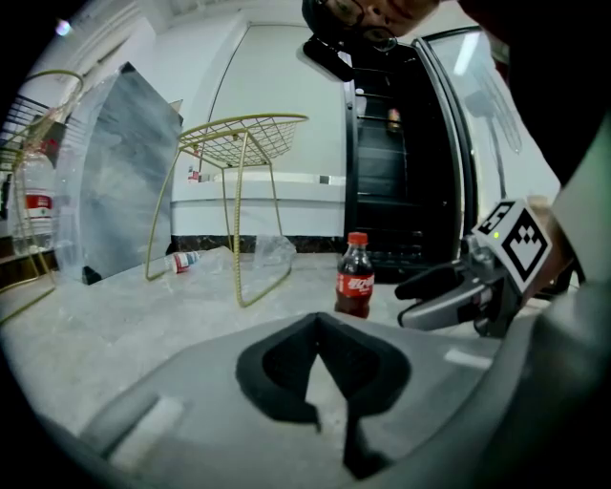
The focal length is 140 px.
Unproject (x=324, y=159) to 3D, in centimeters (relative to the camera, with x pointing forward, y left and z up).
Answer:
(93.9, -8.4, 58.1)

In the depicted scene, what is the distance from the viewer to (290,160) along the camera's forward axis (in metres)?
0.905

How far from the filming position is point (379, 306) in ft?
0.929

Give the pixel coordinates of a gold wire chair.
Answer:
(242, 141)

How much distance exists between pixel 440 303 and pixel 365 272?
106 millimetres

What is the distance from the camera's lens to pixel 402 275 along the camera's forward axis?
37.5 cm

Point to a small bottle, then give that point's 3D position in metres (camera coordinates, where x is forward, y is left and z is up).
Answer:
[184,260], at (0.403, 0.445, -0.065)

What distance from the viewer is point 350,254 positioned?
0.215 m

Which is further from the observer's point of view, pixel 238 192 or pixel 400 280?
pixel 400 280

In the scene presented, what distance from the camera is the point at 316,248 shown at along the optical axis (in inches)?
31.48

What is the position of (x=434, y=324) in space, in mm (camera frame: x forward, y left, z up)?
(108, -125, -84)

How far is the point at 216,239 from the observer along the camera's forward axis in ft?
2.298

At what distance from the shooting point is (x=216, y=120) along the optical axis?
0.859 feet

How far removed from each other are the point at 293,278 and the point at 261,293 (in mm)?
140

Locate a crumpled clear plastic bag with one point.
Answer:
(273, 251)

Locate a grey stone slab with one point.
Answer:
[125,181]

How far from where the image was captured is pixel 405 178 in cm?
57.4

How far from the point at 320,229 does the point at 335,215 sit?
4.68 inches

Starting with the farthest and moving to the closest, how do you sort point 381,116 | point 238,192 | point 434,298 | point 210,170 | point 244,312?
point 210,170, point 381,116, point 238,192, point 244,312, point 434,298

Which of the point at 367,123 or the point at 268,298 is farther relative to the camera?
the point at 367,123

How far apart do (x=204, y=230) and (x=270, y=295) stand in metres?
0.635
